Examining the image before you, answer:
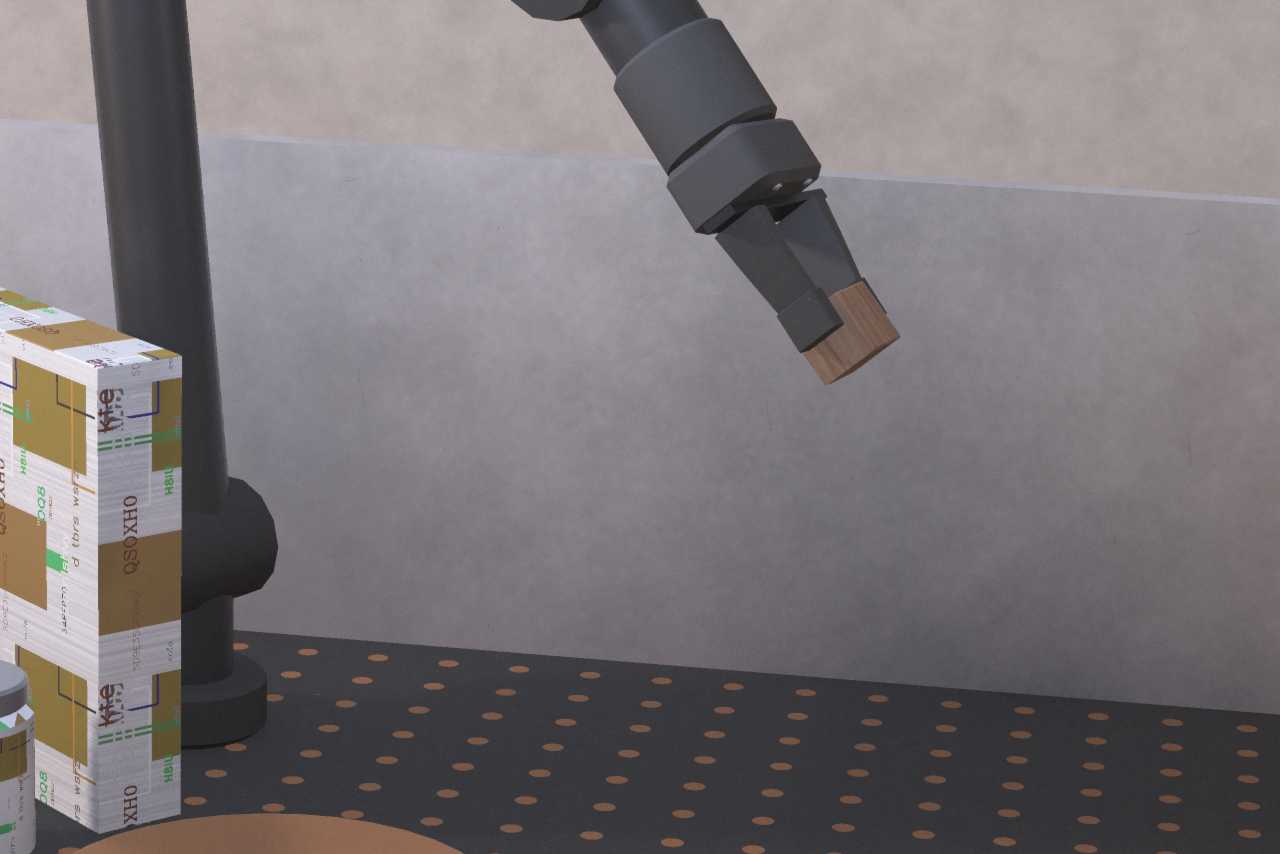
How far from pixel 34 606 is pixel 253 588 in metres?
0.184

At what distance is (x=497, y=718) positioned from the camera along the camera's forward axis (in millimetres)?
2296

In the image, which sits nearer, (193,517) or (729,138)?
(729,138)

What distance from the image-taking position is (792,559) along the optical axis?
237.6cm

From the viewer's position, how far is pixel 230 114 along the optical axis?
13.694 feet

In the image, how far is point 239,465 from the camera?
95.13 inches

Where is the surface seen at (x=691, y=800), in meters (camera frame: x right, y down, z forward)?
(0.030, 0.218, 2.169)

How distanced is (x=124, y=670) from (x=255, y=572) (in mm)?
183

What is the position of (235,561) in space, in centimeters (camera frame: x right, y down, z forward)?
(-24.2, 8.0, 221.8)

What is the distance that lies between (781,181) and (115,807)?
53.6 cm

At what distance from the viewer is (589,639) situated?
7.908 feet

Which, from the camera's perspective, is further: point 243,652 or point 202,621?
point 243,652

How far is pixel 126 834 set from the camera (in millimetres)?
2015

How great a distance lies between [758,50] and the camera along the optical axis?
415.8cm

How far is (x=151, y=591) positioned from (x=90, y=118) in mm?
2177

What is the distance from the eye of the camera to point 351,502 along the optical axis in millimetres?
2411

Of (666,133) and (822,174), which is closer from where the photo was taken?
(666,133)
